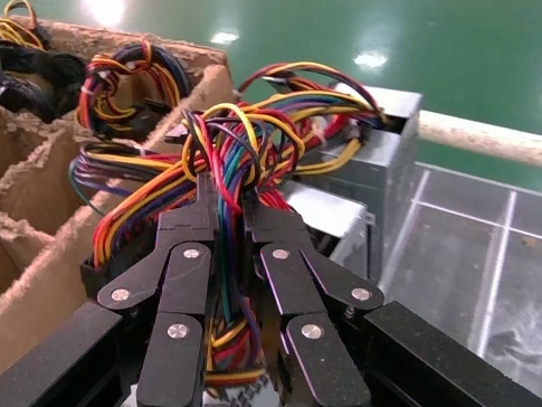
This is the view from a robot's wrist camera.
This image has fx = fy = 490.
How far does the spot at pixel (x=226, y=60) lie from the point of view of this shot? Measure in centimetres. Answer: Estimated at 38.2 cm.
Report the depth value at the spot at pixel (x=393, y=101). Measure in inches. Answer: The depth is 14.4 in.
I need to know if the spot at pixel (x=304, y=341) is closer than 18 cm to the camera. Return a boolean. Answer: True
